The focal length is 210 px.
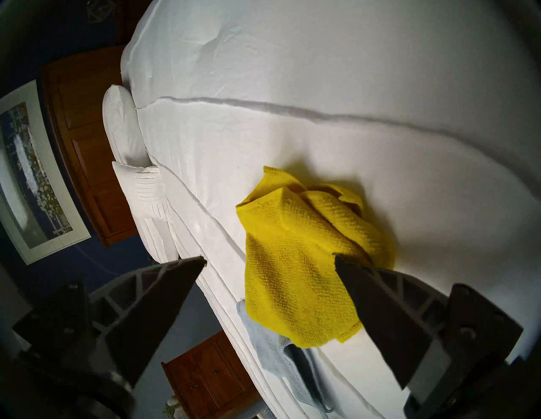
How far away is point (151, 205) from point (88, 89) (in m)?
1.08

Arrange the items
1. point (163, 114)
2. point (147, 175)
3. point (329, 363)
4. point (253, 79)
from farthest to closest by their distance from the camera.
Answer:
point (147, 175) → point (163, 114) → point (329, 363) → point (253, 79)

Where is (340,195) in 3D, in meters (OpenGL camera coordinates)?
(0.042, 0.006, -0.117)

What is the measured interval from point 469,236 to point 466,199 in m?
0.02

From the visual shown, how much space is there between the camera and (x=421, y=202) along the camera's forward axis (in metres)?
0.09

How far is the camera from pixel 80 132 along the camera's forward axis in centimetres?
128.9

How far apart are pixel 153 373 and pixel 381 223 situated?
8.490 feet

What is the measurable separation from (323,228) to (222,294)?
0.57m

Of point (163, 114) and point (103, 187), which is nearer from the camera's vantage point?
point (163, 114)

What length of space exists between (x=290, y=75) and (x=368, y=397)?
0.27 meters

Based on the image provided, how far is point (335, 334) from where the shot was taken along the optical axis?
0.12 meters

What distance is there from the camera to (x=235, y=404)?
49.67 inches

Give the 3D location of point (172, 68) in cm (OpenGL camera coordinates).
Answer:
(-17.4, 25.1, -34.2)

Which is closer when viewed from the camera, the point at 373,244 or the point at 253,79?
the point at 373,244

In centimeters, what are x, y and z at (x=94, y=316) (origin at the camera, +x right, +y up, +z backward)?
(-5.6, -3.6, -5.5)

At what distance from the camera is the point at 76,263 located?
1659 millimetres

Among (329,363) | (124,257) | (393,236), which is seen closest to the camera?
(393,236)

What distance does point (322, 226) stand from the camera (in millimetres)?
119

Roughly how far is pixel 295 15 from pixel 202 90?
185 millimetres

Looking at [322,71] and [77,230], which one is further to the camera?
[77,230]

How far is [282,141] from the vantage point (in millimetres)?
154

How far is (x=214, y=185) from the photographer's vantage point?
329 mm

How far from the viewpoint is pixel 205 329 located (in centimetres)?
208.1
